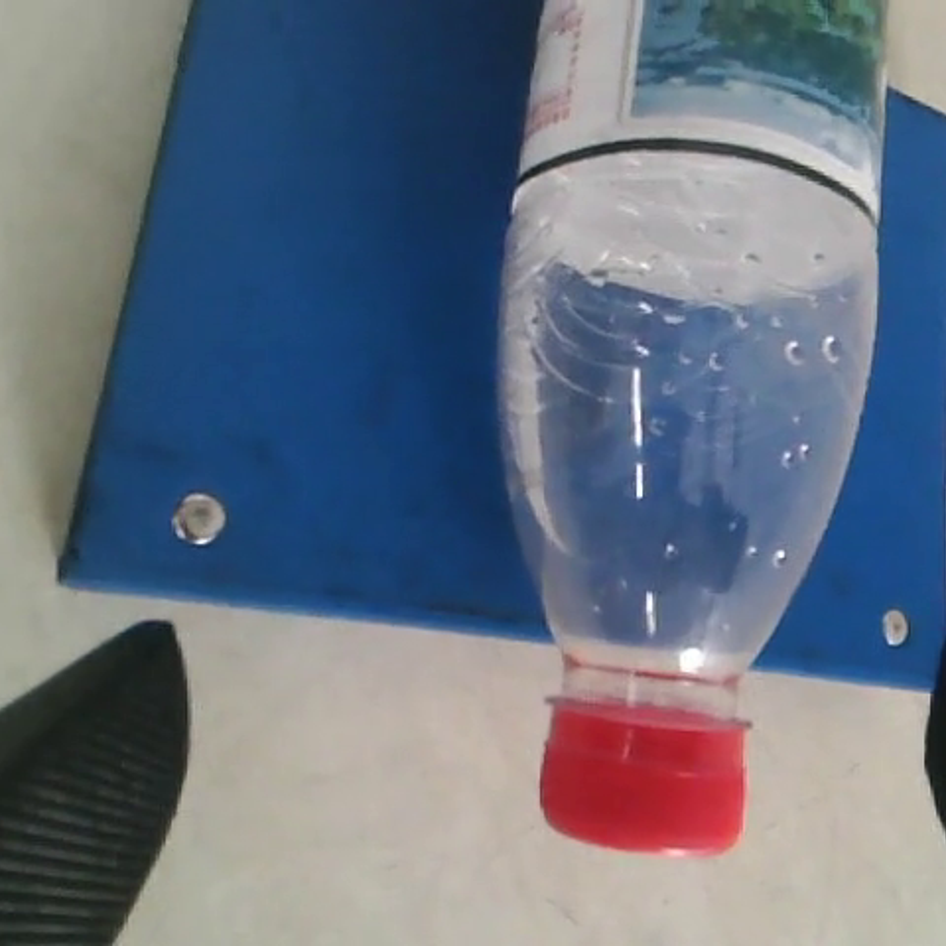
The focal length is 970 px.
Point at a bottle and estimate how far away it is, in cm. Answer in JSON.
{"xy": [690, 300], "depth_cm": 14.6}
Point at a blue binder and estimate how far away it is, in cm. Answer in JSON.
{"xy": [300, 375], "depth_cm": 17.0}
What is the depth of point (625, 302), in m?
0.148
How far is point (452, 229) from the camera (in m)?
0.187
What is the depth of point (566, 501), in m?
0.150
